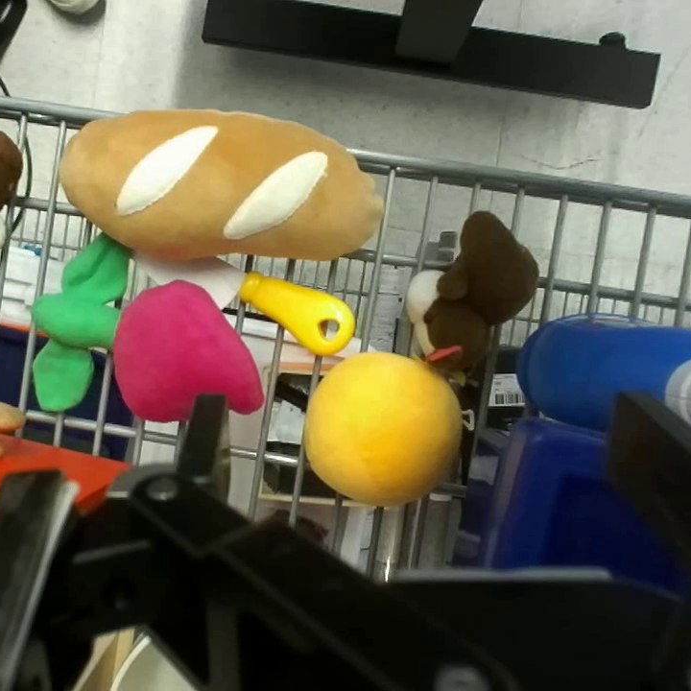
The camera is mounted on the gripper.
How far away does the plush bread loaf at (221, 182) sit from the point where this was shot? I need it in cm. ~28.2 cm
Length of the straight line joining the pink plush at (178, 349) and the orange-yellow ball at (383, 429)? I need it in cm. ~9.3 cm
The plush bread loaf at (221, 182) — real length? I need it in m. ~0.136 m
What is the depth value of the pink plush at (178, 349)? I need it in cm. ~30.0 cm
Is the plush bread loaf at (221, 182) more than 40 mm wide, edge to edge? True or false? true
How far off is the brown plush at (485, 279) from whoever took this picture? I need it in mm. ~292 mm
